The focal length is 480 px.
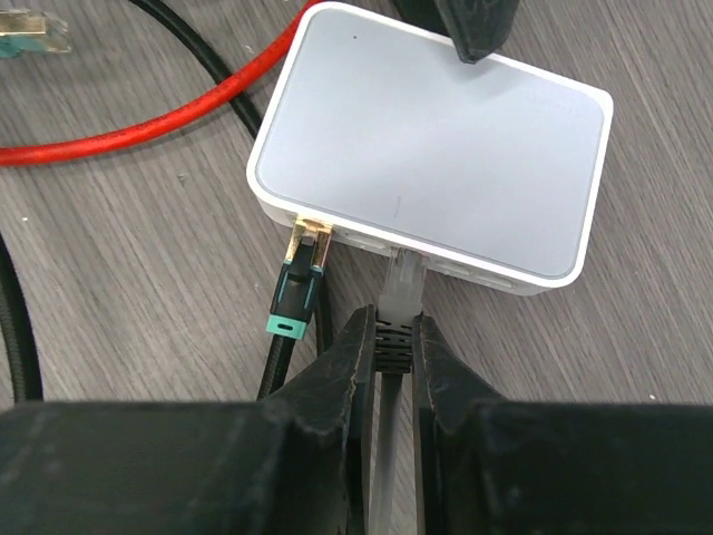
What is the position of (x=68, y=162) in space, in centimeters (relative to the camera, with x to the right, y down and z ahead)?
(-9.7, -3.6, 17.4)

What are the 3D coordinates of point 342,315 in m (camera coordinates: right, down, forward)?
(-0.005, 0.018, 0.181)

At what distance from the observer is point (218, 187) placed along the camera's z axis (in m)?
0.179

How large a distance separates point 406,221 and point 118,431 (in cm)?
11.2

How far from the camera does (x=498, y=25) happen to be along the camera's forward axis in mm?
127

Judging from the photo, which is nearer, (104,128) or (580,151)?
(580,151)

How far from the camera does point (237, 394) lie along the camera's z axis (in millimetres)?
177

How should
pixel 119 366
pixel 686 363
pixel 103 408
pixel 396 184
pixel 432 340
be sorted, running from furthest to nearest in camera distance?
pixel 686 363
pixel 119 366
pixel 396 184
pixel 432 340
pixel 103 408

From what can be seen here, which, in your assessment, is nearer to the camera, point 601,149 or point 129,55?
point 601,149

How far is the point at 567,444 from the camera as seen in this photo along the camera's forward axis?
0.031 metres

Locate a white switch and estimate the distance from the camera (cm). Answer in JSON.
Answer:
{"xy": [431, 145], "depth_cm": 14.3}

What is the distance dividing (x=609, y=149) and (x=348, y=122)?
4.90 inches

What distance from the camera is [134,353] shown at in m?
0.173

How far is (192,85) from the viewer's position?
0.179 metres

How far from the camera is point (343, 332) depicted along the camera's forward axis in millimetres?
123

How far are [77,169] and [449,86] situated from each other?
0.422 ft

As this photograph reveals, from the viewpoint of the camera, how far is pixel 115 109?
17.6 cm

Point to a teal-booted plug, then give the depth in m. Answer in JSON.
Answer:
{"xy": [298, 284], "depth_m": 0.141}

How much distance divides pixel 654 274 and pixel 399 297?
0.132 metres
